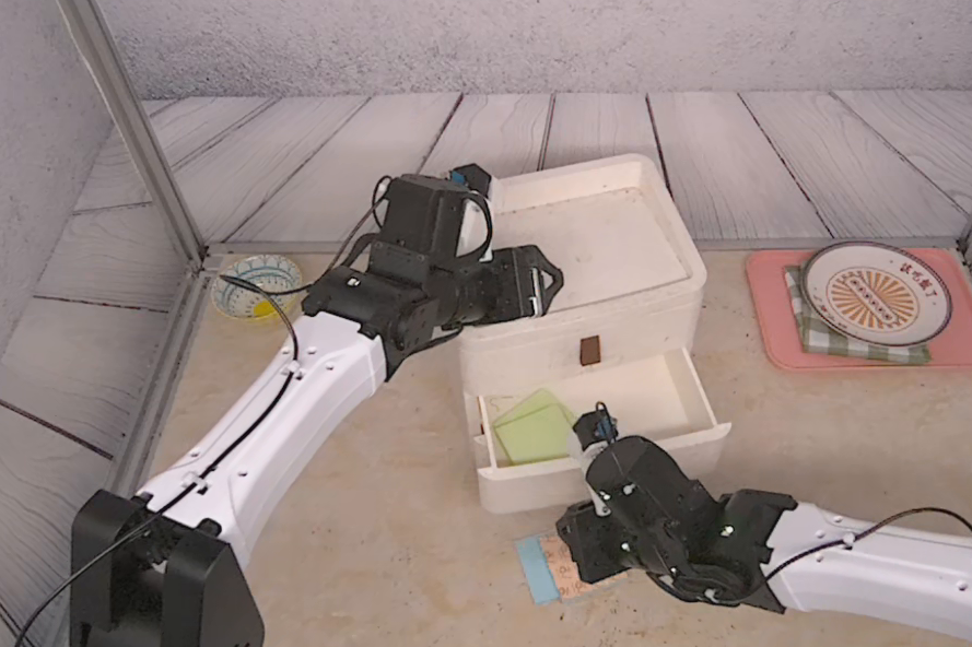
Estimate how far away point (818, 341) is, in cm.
110.0
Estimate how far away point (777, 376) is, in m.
1.09
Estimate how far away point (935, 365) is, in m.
1.09
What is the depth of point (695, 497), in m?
0.66
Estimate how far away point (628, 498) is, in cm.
63.5
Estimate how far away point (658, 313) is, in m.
0.85
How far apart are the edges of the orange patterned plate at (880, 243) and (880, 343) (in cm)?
16.6
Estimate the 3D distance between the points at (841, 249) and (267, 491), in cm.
95.3
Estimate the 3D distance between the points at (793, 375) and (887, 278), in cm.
22.8
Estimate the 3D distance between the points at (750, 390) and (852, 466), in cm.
15.3
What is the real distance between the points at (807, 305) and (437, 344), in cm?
59.2
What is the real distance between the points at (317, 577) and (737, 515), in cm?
50.9
